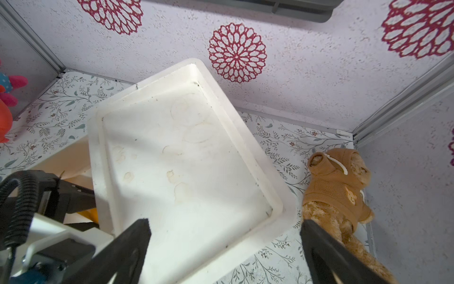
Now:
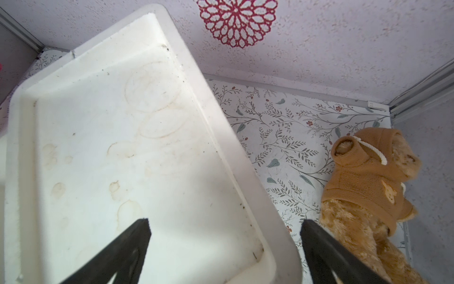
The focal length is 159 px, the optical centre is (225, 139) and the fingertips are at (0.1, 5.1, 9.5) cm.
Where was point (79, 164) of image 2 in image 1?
[142, 160]
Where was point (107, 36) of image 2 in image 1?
[162, 76]
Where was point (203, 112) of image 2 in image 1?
[234, 125]
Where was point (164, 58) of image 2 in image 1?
[196, 91]
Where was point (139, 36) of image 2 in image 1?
[181, 76]
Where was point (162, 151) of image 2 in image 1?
[201, 151]
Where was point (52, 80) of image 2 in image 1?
[118, 103]
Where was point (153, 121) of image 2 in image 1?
[193, 132]
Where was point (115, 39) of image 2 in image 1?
[166, 78]
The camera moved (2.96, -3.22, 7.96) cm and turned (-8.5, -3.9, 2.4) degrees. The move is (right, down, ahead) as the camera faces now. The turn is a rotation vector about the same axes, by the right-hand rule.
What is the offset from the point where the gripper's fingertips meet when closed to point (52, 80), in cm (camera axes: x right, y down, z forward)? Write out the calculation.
Same point in image 1: (118, 103)
Lens distortion: small
With the camera's turn undone = (118, 103) rotated by (8.5, 3.9, -2.4) degrees = (127, 84)
Shift in x = 127 - 52 = 75 px
Pixels from centre = 127 - 225 = -98 px
Depth = (focal length × move right - pixels from centre × move ahead) / shift = (159 × 2.96 - (-98) × 7.96) / 75 = (470.64 - (-780.08)) / 75 = 1250.72 / 75 = 16.7 cm
Right of the camera ≈ -18.2 cm
Down from the camera ≈ -5.7 cm
Offset = (right, down, depth) - fingertips = (-18.2, -5.7, 16.7) - (0.1, 5.1, 9.5) = (-18.3, -10.8, 7.2) cm
Between the fingers? no
